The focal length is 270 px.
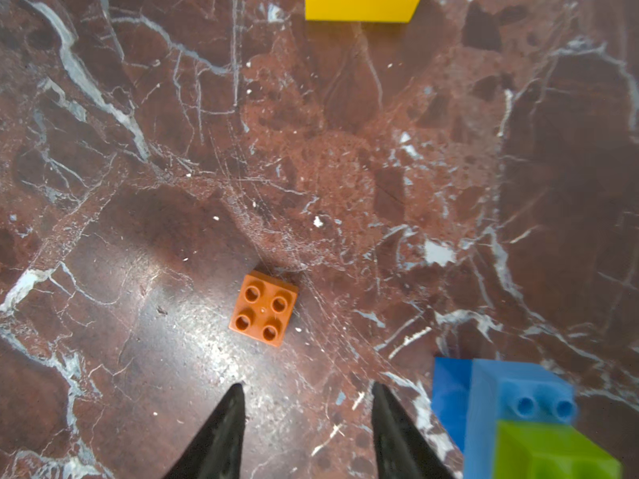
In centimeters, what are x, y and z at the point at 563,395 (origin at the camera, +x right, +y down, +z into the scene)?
(10.2, 6.1, 11.7)

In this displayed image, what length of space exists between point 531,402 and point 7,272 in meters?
0.299

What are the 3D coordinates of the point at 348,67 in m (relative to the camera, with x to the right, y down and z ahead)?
(0.018, -0.100, 0.170)

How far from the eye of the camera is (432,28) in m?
0.171

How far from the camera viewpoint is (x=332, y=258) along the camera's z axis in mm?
173

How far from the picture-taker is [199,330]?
0.171 m

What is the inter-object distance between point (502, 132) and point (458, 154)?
29 mm

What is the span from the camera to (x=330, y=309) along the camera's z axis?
17.4 cm

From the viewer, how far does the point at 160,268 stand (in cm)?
16.9

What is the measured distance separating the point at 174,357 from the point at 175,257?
61mm

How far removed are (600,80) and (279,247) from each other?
0.724 ft

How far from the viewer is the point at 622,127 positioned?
0.580 ft

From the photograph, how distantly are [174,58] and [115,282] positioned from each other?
138 millimetres

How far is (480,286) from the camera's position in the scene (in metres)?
0.176

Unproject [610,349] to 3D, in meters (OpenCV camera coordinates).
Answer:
(0.184, 0.065, 0.181)

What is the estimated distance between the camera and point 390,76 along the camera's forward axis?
17.1 cm

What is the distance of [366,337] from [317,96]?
146mm

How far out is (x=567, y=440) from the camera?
109 millimetres
